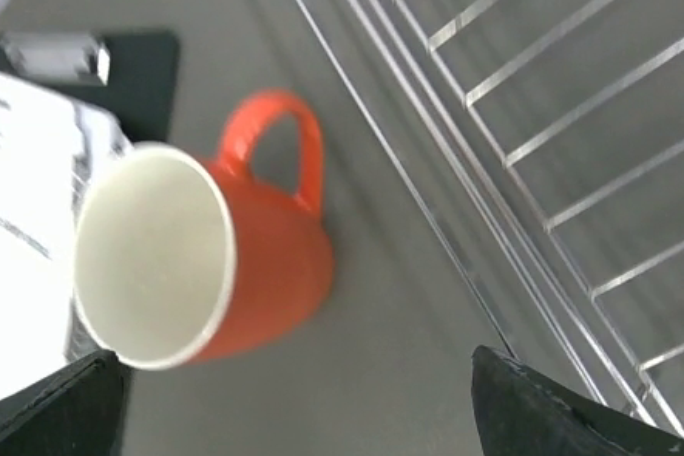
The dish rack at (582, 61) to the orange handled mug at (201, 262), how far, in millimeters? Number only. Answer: 190
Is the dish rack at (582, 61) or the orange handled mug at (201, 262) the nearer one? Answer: dish rack
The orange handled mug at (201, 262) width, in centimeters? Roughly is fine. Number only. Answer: 12
